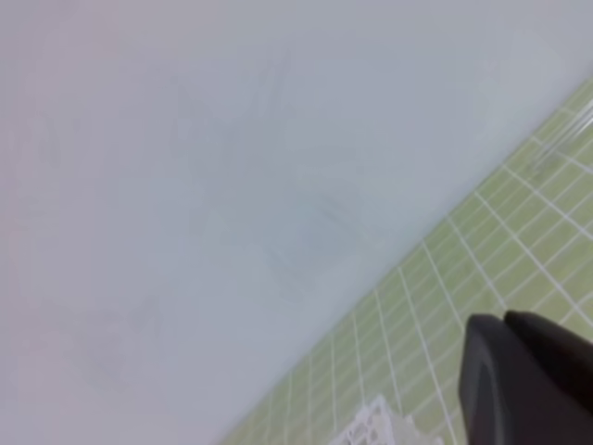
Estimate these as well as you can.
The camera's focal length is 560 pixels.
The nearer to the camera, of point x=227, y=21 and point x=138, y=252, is point x=227, y=21.
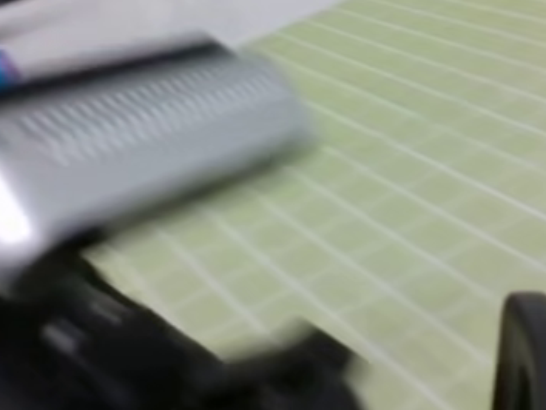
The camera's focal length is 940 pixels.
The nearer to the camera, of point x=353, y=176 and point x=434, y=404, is point x=434, y=404.
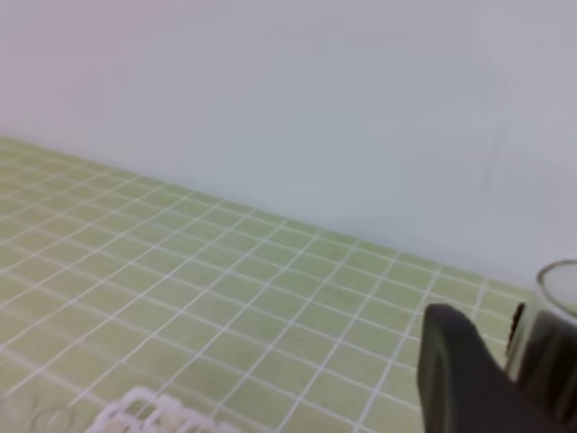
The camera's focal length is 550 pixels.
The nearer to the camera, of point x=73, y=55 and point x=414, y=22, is point x=414, y=22.
